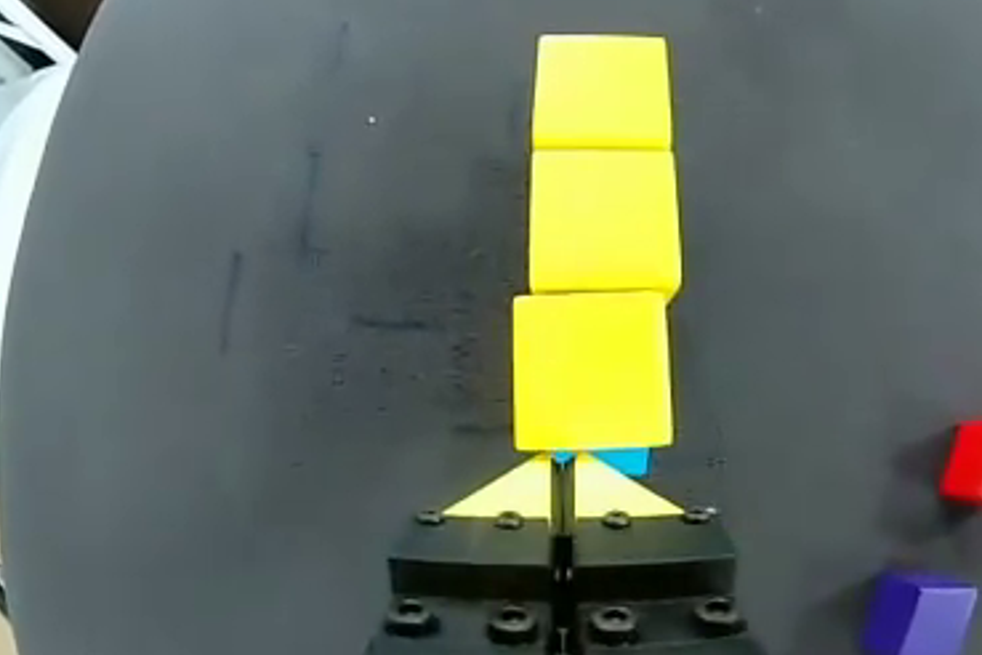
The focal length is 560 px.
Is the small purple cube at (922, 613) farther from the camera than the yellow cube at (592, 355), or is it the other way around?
The small purple cube.
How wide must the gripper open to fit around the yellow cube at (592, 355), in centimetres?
Around 3.0 centimetres.
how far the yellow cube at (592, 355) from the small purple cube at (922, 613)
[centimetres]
Around 16.1 centimetres.
